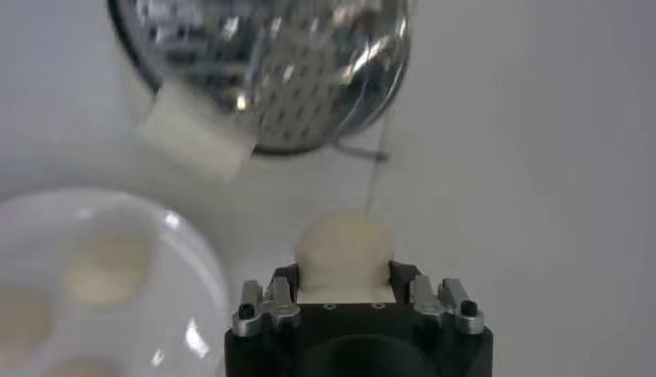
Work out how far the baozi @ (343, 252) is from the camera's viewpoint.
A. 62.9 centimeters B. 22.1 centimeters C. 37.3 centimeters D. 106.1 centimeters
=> B
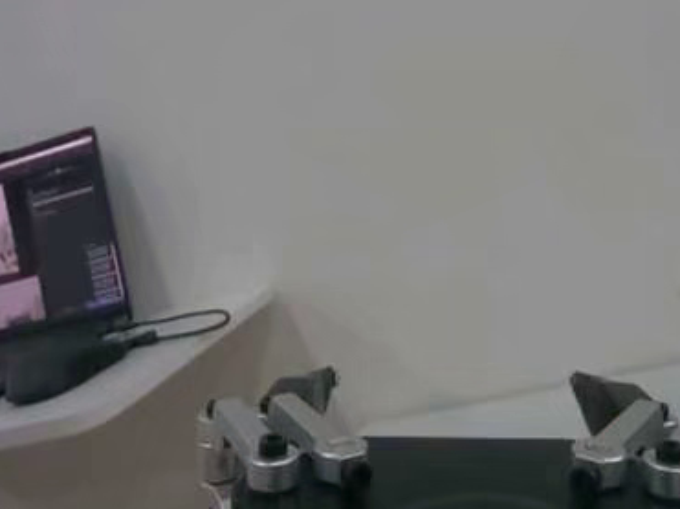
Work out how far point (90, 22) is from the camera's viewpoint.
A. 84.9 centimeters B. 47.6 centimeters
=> A
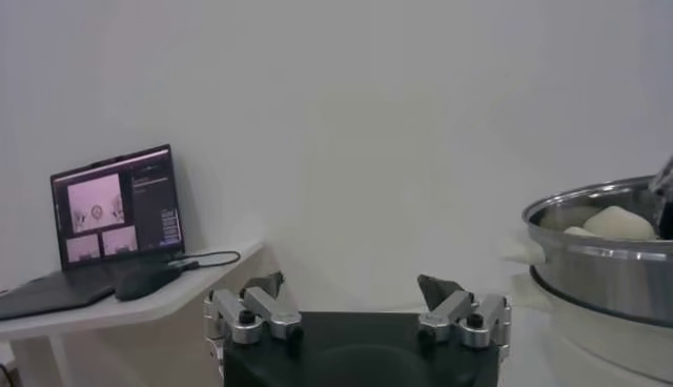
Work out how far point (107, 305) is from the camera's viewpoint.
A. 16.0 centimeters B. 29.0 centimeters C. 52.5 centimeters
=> C
